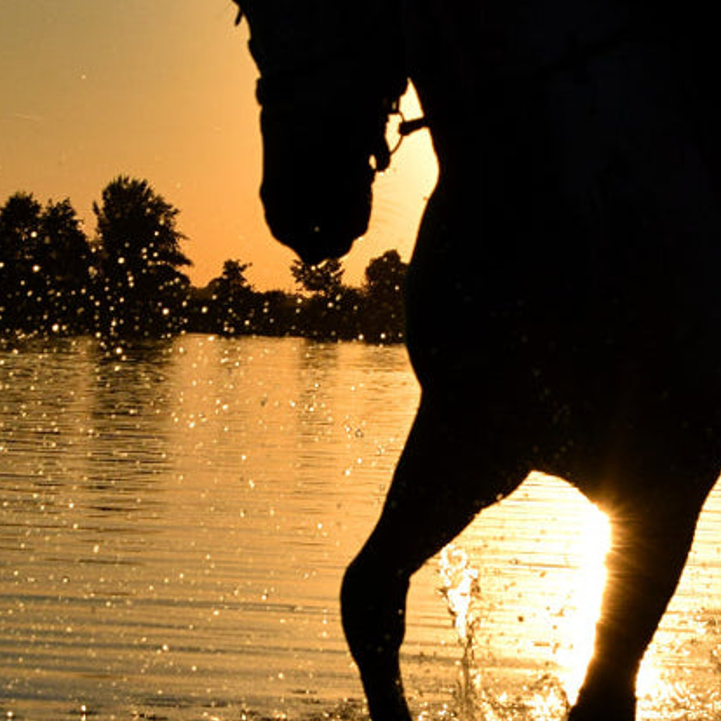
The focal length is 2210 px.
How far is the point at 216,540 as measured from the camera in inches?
688

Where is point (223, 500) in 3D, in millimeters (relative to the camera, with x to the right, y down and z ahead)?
(-1331, 1367, 21533)

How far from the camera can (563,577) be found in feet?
55.0

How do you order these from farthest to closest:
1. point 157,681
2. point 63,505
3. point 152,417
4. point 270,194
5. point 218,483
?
point 152,417, point 218,483, point 63,505, point 157,681, point 270,194

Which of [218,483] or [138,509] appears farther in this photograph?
[218,483]

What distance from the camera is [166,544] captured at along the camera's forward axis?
1693cm

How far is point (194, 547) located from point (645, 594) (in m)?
10.9

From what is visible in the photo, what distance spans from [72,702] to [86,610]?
3173mm

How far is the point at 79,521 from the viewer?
18.3 meters

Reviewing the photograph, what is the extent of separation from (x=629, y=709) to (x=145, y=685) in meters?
4.27

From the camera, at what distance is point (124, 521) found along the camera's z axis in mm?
18655

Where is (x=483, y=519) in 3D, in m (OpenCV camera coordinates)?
(1.18, 1.53, 21.20)

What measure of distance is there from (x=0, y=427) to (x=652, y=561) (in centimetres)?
2600

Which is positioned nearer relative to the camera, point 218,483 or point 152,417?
point 218,483

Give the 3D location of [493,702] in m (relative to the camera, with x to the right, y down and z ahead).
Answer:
(0.61, 1.57, 10.13)

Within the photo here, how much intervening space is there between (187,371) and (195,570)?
58.8 metres

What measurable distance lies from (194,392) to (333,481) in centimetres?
2846

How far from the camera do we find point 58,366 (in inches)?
2673

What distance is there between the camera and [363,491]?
2419 cm

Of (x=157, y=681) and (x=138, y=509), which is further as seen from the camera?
(x=138, y=509)

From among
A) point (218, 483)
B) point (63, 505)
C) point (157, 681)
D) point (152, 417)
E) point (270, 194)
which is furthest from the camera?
point (152, 417)

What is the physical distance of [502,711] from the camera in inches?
388

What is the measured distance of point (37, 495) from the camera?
2061 cm
